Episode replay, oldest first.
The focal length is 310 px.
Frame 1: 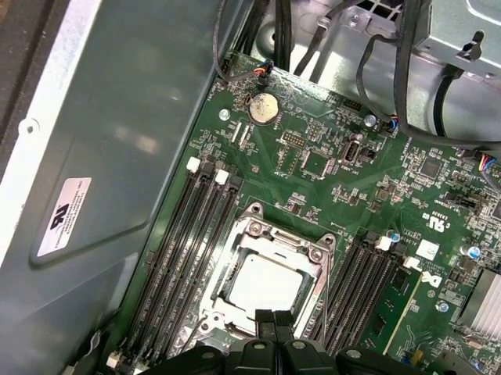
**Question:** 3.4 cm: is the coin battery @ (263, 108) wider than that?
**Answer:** Nope.

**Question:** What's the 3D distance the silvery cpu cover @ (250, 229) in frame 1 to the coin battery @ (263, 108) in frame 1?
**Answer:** 8.4 cm.

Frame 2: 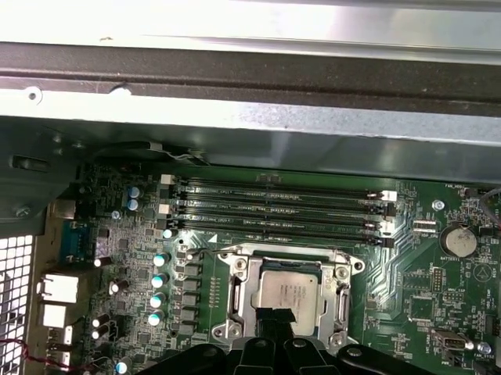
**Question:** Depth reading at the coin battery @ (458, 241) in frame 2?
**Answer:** 20.6 cm.

